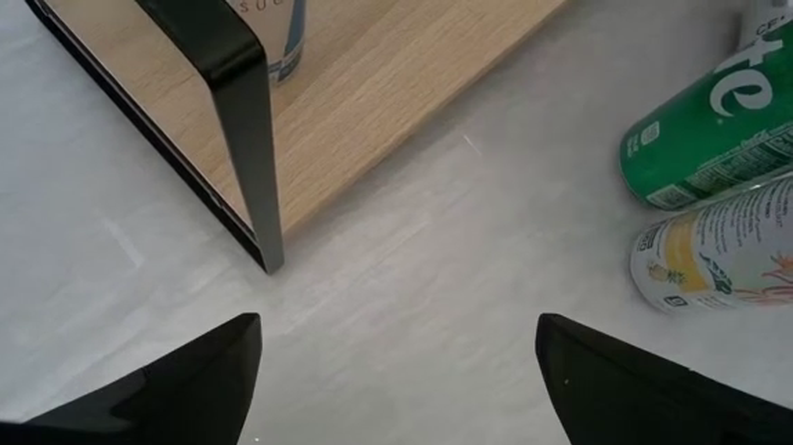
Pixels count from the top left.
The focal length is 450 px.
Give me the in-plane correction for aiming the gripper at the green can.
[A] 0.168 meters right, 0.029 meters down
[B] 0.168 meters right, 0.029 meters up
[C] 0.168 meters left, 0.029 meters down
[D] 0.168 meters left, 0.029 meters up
B
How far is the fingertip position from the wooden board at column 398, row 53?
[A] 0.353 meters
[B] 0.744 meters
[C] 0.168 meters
C
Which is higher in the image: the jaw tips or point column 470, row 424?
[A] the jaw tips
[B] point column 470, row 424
A
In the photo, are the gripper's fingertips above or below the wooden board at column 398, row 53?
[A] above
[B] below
B
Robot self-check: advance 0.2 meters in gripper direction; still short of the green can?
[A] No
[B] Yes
A
